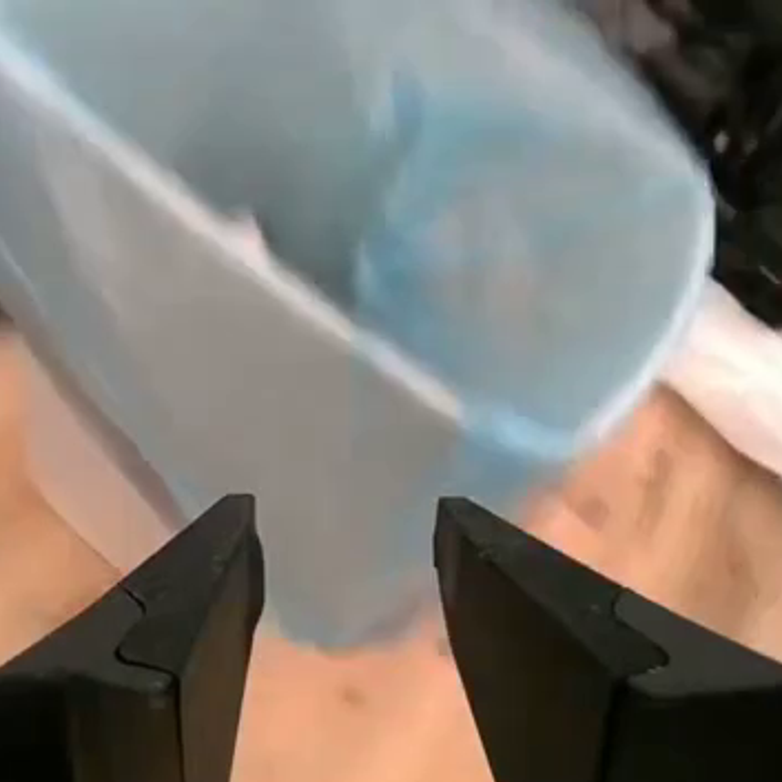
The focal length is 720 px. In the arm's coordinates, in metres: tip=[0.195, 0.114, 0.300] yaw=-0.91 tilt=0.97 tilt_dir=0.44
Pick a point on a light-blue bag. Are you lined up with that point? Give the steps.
Light-blue bag: pixel (335, 211)
Where the gripper would land if it went straight down: (117, 776)
Offset right in the picture ≈ 0.051 m
Offset up in the picture ≈ 0.215 m
Picture right, in the arm's axes = (cos(yaw), sin(yaw)) = (cos(-0.91), sin(-0.91)) = (0.614, -0.790)
Picture up, in the arm's axes = (-sin(yaw), cos(yaw)) = (0.790, 0.614)
Move = offset right · picture right + offset up · picture up = 0.051 · (0.614, -0.790) + 0.215 · (0.790, 0.614) = (0.201, 0.092) m
Target = tip + move = (0.195, 0.114) + (0.201, 0.092) = (0.396, 0.206) m
Distance to move = √(0.201² + 0.092²) = 0.221 m
Lined up (within 0.02 m)? 0.221 ≥ 0.02, so no
